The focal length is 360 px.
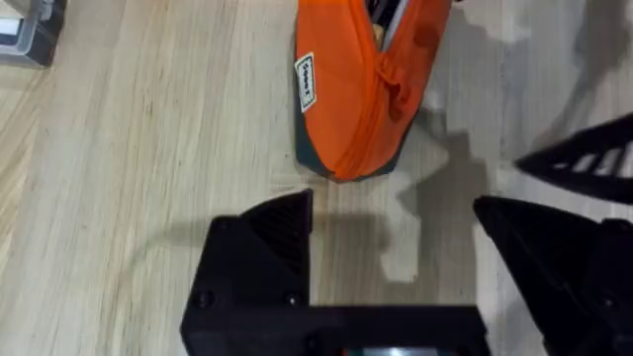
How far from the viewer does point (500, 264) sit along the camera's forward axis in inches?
11.09

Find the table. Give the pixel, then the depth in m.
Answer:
(139, 148), 0.283 m

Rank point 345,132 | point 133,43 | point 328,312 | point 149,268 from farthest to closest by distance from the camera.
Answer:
point 133,43 → point 149,268 → point 345,132 → point 328,312

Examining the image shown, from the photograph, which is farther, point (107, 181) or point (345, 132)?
point (107, 181)

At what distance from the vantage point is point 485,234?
0.285m

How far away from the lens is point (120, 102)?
0.288 meters

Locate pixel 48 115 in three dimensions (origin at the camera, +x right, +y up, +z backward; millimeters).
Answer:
(-208, 52, -284)

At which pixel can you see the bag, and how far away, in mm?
(346, 99), 220 mm

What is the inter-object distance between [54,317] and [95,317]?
0.029 m

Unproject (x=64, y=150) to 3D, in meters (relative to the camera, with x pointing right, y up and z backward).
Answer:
(-0.193, 0.024, -0.280)

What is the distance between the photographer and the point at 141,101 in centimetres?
28.9

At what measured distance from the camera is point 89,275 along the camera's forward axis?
0.265 meters

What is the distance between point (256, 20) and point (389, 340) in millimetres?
285

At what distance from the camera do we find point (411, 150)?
294 millimetres

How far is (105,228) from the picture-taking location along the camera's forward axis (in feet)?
0.890

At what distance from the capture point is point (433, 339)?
90mm

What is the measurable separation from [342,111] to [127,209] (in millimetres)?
180

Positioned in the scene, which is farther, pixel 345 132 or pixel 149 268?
pixel 149 268

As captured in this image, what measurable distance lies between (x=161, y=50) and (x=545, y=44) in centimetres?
33.0
